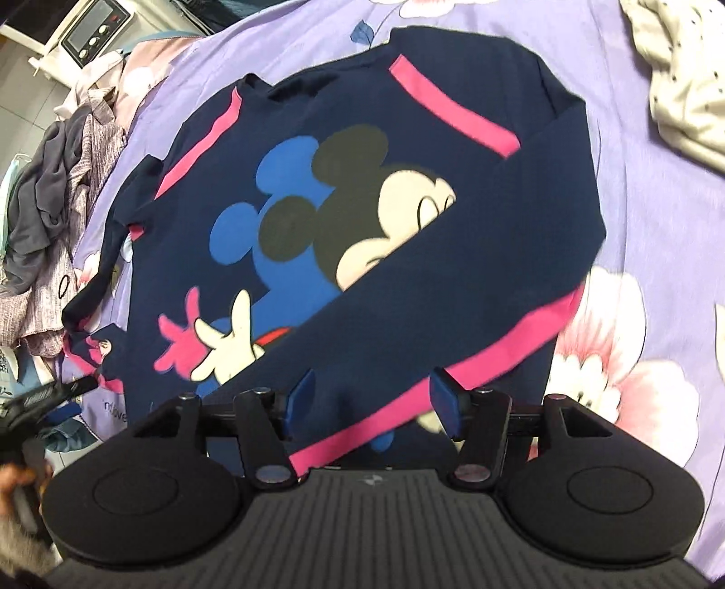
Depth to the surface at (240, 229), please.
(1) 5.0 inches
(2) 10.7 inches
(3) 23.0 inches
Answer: (2)
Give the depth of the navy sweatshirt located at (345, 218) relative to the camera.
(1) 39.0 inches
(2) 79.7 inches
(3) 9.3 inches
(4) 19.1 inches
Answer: (3)
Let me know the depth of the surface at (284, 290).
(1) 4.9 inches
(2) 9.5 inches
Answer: (2)
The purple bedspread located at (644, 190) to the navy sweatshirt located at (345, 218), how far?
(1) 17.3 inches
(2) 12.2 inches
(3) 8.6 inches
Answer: (3)
